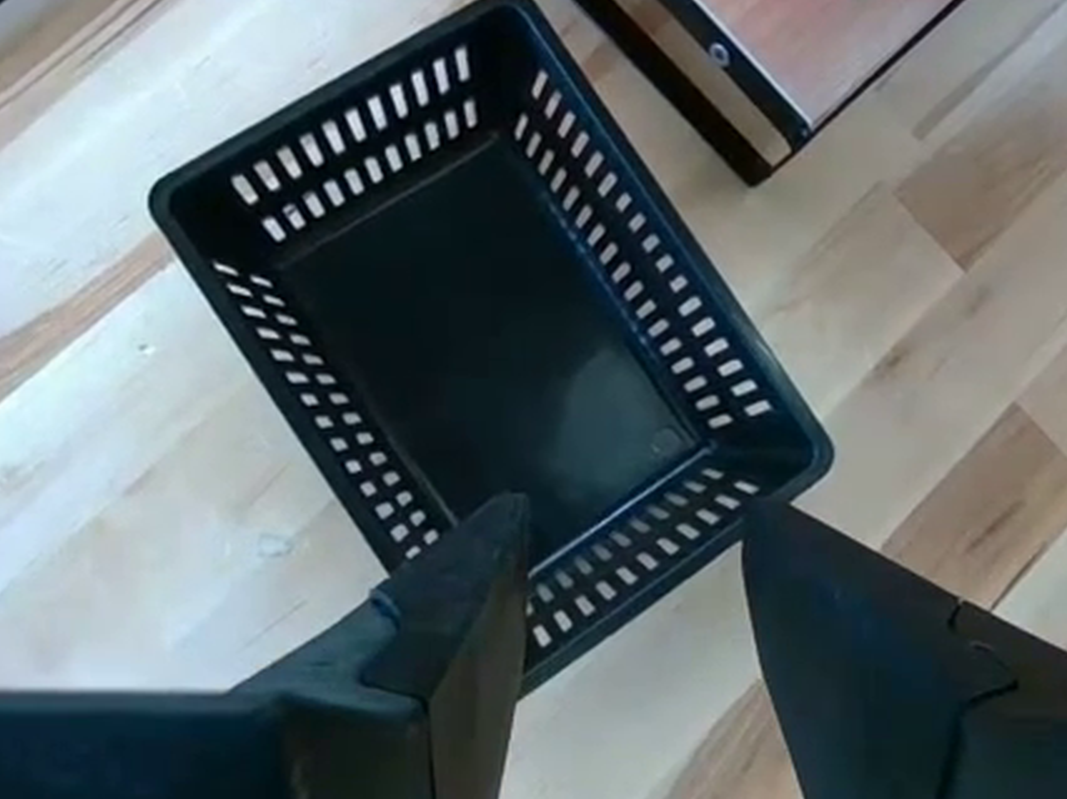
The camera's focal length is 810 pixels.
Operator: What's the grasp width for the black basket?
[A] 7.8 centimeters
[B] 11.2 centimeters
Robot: [B] 11.2 centimeters
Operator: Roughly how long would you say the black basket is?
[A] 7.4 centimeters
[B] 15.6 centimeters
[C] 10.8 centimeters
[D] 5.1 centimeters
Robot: [B] 15.6 centimeters
